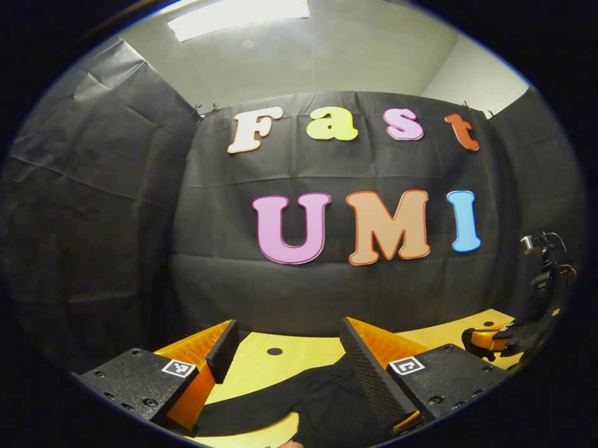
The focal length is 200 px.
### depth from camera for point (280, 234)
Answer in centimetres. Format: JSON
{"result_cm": 72}

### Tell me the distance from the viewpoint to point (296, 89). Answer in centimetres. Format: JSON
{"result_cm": 164}

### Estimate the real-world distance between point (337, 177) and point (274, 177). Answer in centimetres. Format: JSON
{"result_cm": 25}

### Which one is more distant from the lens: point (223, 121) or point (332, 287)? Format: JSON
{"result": "point (223, 121)"}

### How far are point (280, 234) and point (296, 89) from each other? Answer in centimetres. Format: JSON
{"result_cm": 190}

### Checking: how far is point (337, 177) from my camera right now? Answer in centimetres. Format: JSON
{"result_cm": 72}

